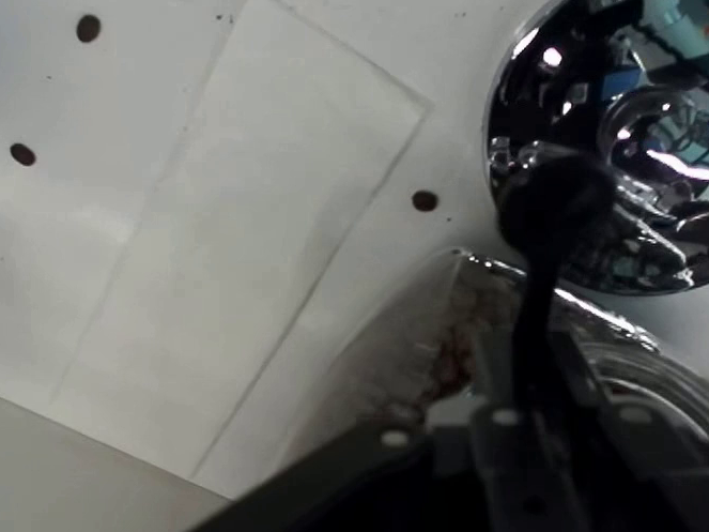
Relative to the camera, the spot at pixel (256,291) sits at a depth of 14in.
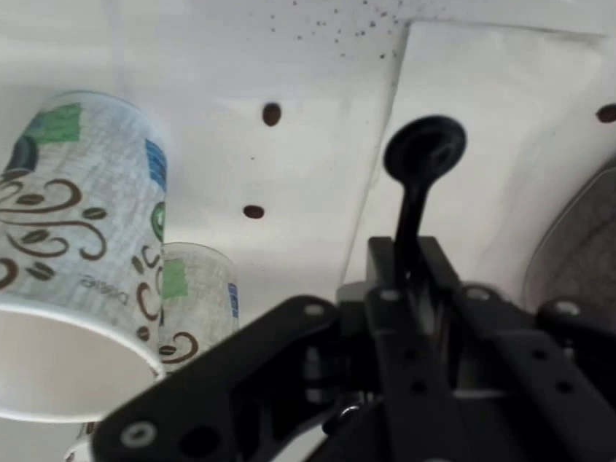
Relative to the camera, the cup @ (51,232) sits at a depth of 7in.
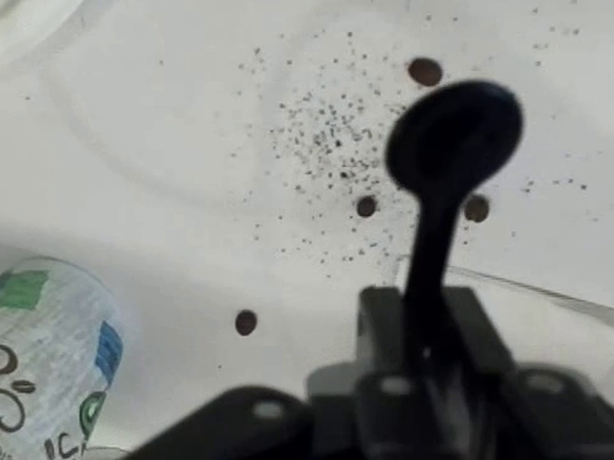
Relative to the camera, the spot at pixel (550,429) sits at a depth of 5in.
